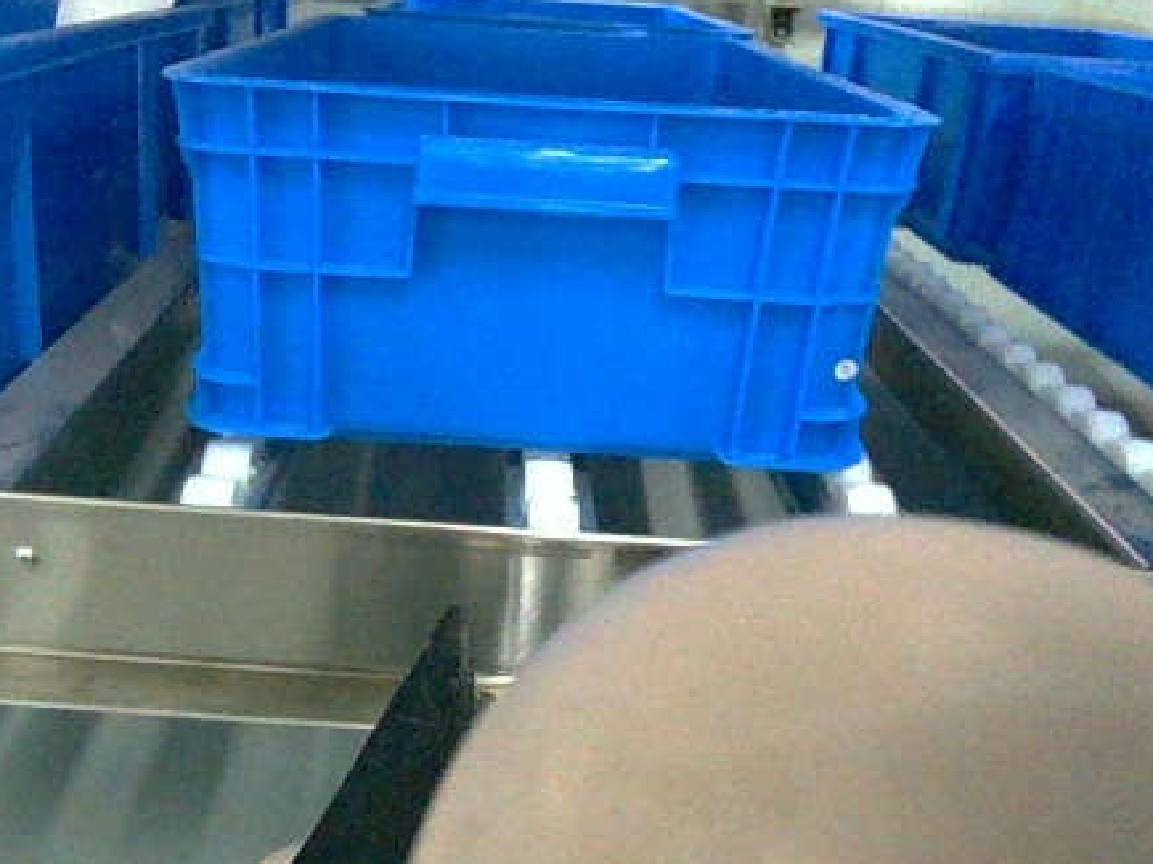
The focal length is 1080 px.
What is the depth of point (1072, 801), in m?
0.064
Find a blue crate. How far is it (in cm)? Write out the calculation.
Position in the image: (634, 216)
Edge pixels: (196, 217), (884, 259)
Span in the image = √((884 − 196)² + (259 − 217)²) = 689 px
Real span ≈ 29.1 cm
Depth = focal length × real span ÷ span in the image = 1080 × 29.1 ÷ 689 = 45.6 cm
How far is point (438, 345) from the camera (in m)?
0.477
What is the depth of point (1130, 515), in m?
0.474
